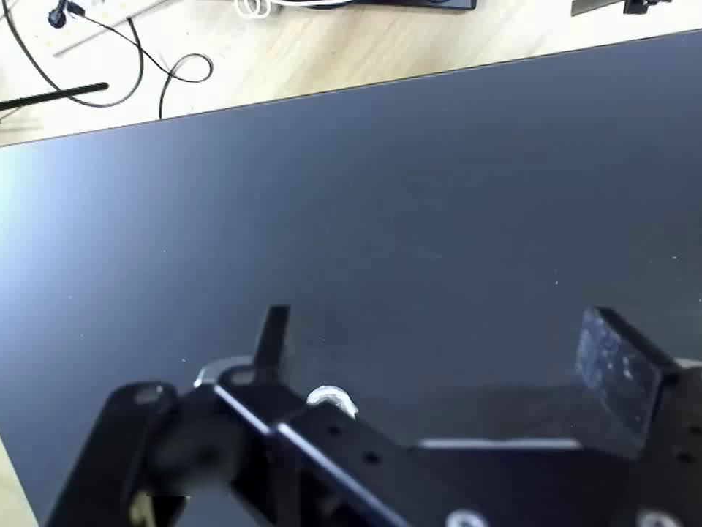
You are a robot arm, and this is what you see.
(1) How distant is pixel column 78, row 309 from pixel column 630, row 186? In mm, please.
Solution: Roughly 542 millimeters.
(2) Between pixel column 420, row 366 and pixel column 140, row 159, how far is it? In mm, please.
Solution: Roughly 337 millimeters.
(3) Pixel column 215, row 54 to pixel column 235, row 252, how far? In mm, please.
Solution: Roughly 828 millimeters.
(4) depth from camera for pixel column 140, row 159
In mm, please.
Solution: Roughly 474 millimeters.
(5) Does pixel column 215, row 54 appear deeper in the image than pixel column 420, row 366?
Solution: Yes.
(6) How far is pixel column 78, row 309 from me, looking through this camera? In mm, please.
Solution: Roughly 512 millimeters.
